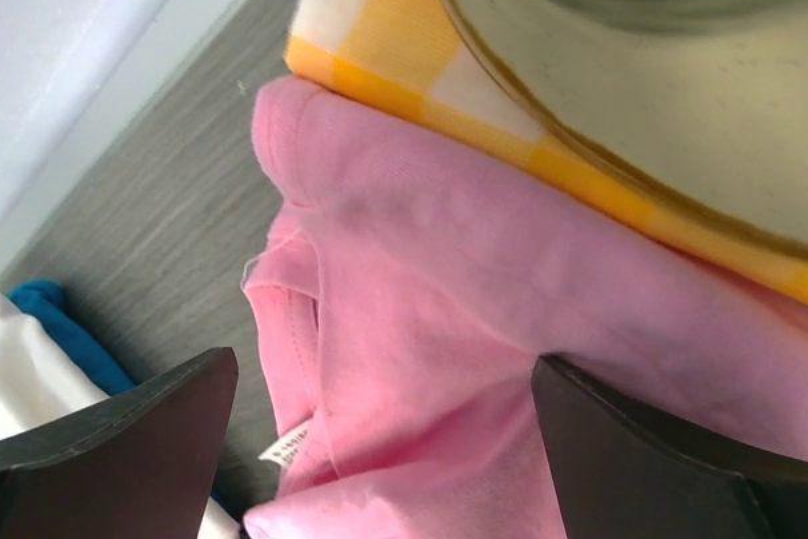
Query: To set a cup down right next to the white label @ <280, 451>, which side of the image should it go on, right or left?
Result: left
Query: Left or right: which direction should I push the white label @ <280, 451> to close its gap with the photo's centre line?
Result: right
